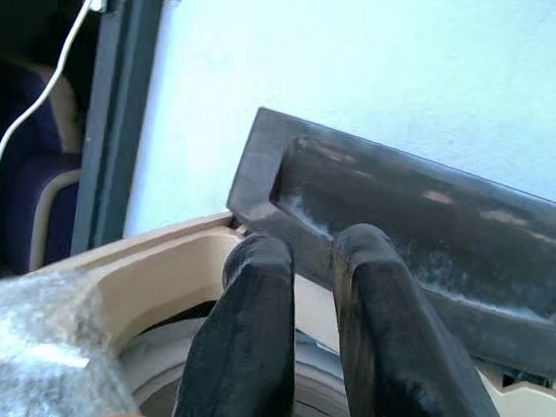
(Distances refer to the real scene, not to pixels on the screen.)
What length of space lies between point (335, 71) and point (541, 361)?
1.474 feet

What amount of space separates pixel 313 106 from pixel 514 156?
28.9 centimetres

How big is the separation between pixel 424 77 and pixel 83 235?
2.376ft

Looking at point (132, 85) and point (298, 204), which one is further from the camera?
point (132, 85)

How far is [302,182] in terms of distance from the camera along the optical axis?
0.46 meters

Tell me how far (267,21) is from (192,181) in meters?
0.30

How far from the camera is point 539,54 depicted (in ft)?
1.62

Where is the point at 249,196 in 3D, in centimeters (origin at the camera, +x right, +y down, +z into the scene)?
(-3.3, -1.4, 49.0)

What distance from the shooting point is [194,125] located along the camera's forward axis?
29.35 inches

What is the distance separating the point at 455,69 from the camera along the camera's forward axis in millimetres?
541

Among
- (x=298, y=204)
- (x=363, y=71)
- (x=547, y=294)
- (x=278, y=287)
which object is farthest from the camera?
(x=363, y=71)

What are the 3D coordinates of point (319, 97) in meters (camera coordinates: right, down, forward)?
(0.063, -0.168, 0.633)

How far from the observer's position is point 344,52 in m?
0.60

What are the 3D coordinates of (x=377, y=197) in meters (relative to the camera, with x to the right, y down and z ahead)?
(0.104, -0.011, 0.428)

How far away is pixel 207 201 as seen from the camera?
75.9 centimetres

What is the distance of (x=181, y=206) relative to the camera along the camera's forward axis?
79.6 centimetres

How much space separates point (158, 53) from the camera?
0.77 metres

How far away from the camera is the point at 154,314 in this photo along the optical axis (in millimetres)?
436

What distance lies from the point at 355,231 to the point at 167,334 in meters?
0.39

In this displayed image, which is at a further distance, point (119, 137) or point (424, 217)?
point (119, 137)

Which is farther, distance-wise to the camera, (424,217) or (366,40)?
(366,40)

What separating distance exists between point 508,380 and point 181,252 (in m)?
0.35

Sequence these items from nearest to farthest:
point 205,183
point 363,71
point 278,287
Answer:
1. point 278,287
2. point 363,71
3. point 205,183
